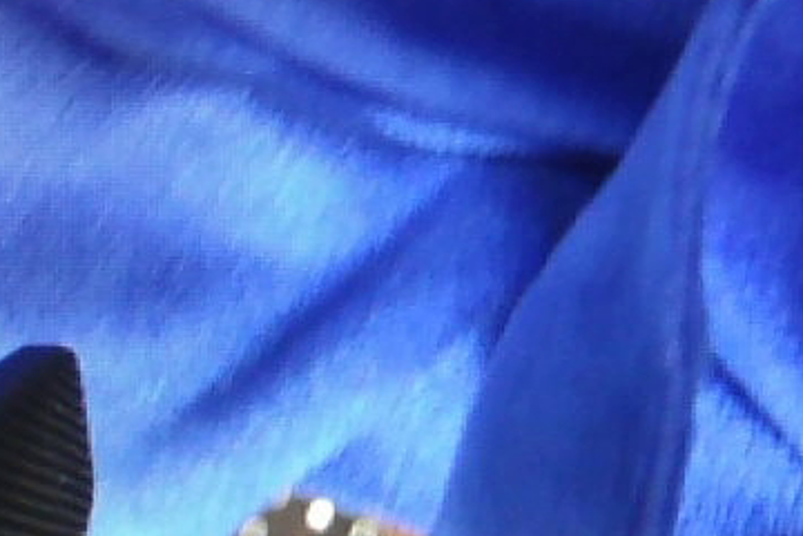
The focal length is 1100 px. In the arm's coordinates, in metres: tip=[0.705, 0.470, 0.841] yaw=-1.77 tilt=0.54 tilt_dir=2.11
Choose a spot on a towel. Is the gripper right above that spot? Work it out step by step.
Towel: at (444, 48)
Going straight down, the gripper lands at: (481, 422)
Offset right in the picture ≈ -0.023 m
Offset up in the picture ≈ 0.018 m
Picture right, in the arm's axes = (cos(yaw), sin(yaw)) = (cos(-1.77), sin(-1.77)) = (-0.198, -0.980)
Picture up, in the arm's axes = (-sin(yaw), cos(yaw)) = (0.980, -0.198)
Move = offset right · picture right + offset up · picture up = -0.023 · (-0.198, -0.980) + 0.018 · (0.980, -0.198) = (0.022, 0.019) m
Target = tip + move = (0.705, 0.470) + (0.022, 0.019) = (0.727, 0.489) m
Distance to move = √(0.022² + 0.019²) = 0.029 m
Lined up (within 0.02 m)? 0.029 ≥ 0.02, so no
